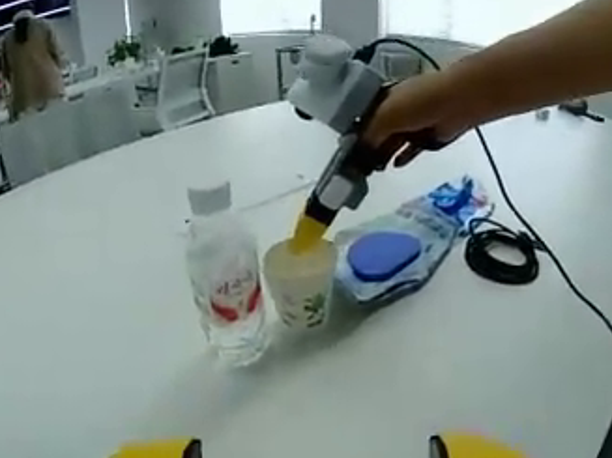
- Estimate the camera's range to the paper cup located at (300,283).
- 342 mm
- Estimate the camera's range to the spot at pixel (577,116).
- 1350 mm
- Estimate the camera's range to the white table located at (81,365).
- 352 mm
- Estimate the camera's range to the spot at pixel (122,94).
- 1116 mm
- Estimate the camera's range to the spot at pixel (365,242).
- 511 mm
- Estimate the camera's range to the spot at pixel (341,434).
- 286 mm
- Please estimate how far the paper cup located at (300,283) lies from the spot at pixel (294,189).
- 365 mm
